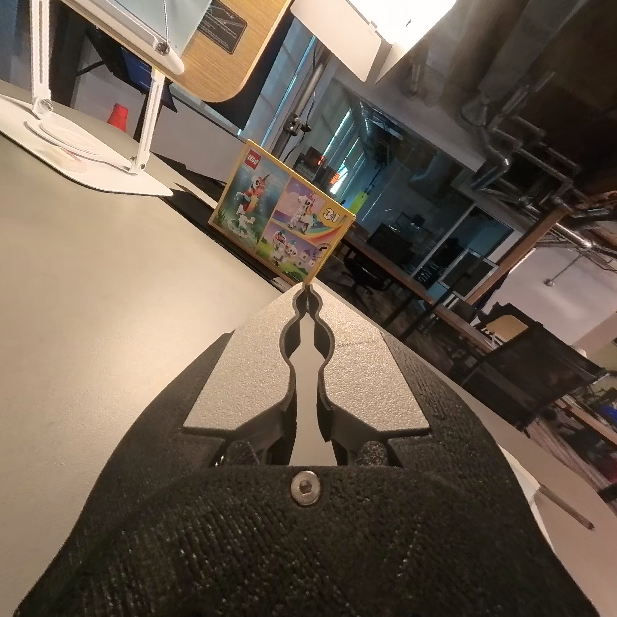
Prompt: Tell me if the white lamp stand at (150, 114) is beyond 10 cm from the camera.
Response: yep

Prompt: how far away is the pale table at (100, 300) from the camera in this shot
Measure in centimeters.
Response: I'd say 18.5 cm.

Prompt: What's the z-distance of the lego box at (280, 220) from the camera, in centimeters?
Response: Maybe 39.4 cm.

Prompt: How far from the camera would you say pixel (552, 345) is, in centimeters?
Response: Roughly 152.5 cm from the viewpoint.

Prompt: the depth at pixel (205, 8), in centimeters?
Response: Estimated at 29.5 cm.

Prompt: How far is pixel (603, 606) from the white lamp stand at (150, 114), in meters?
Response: Estimated: 0.726 m.

